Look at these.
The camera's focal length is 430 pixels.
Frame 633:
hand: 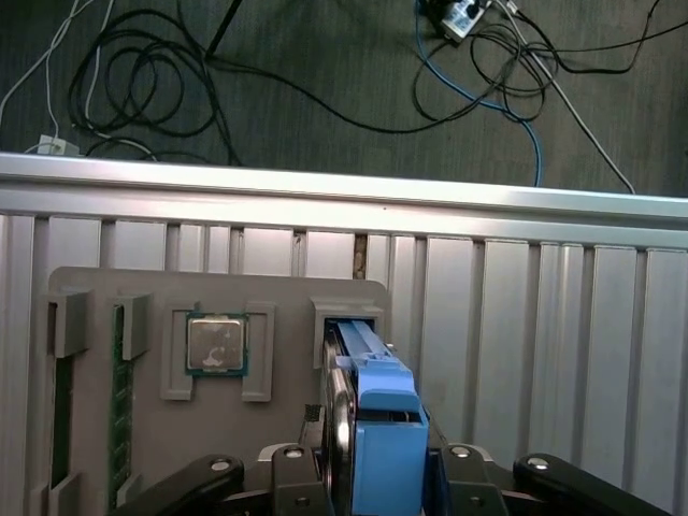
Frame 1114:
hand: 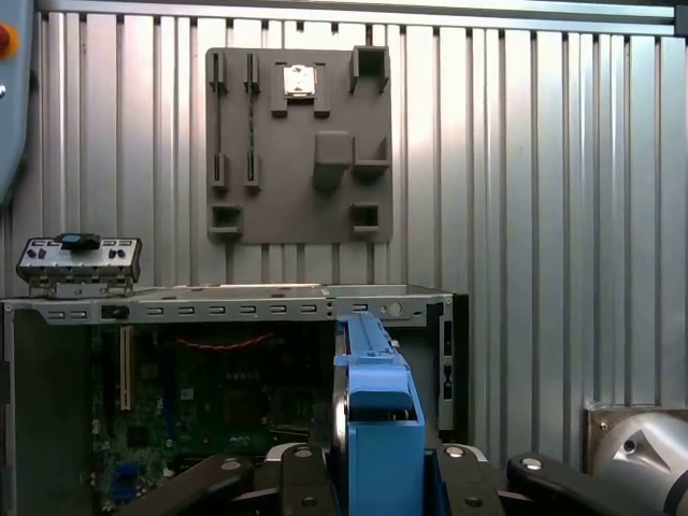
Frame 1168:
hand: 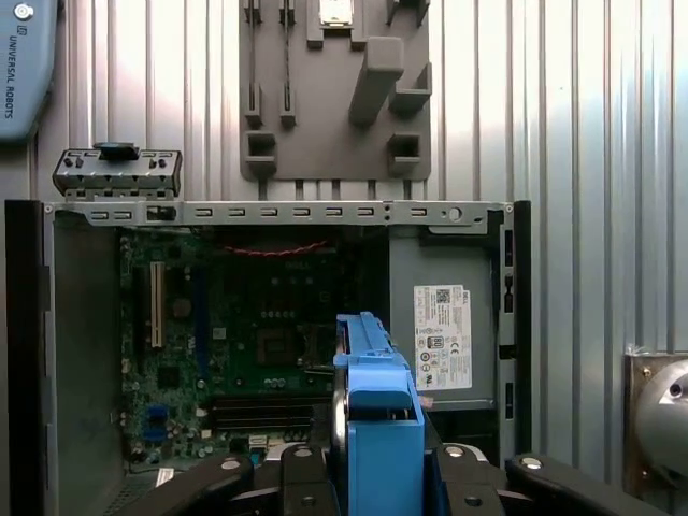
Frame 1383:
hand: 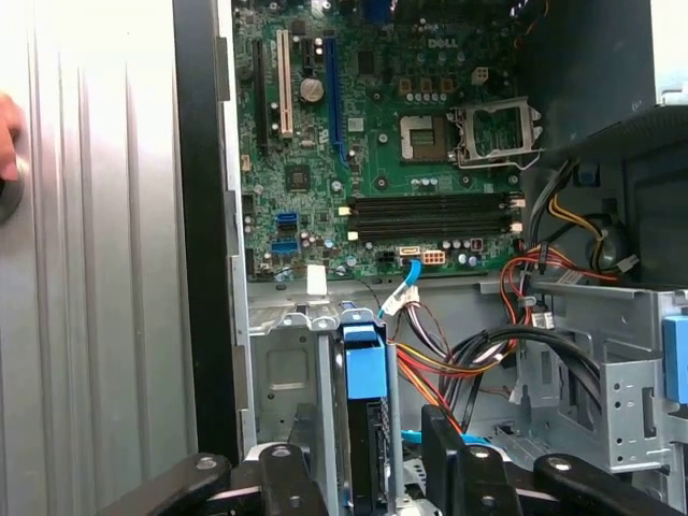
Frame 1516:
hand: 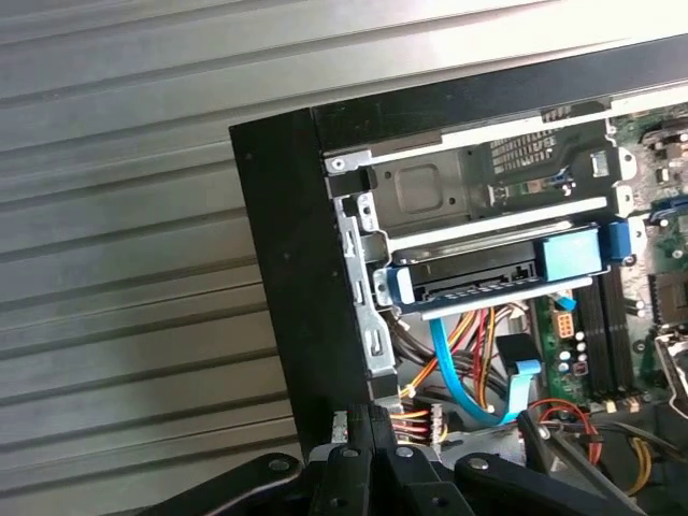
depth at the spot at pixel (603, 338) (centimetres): 34.5
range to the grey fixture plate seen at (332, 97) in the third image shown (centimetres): 45.9
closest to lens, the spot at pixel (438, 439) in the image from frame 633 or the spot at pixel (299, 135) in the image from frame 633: spot at pixel (438, 439) in the image from frame 633
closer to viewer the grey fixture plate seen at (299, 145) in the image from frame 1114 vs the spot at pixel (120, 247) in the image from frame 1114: spot at pixel (120, 247) in the image from frame 1114
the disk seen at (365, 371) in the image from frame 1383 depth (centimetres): 22.6
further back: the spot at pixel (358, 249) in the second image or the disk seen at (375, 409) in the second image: spot at pixel (358, 249) in the second image
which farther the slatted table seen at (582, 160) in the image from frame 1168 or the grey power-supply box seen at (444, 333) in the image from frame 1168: slatted table
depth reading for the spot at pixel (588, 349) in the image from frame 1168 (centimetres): 49.1
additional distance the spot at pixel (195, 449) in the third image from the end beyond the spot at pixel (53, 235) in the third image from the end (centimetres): 15.5
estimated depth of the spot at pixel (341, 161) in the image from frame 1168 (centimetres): 46.1
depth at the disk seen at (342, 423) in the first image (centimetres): 12.7
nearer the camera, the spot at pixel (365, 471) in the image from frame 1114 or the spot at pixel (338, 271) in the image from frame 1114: spot at pixel (365, 471) in the image from frame 1114
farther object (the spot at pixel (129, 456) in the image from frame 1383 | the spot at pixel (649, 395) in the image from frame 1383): spot at pixel (129, 456) in the image from frame 1383
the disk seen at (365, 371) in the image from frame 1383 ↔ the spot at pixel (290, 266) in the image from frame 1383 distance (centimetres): 15.5
